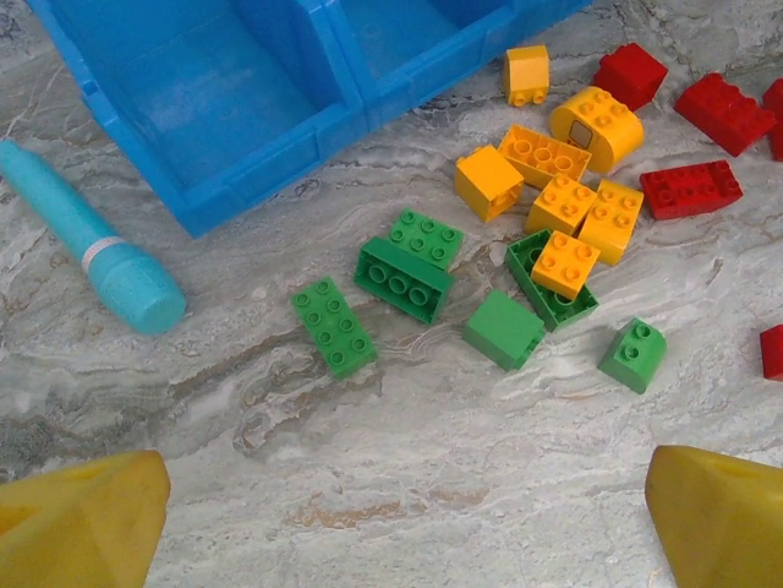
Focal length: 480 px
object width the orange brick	3 centimetres.
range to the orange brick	30 centimetres.
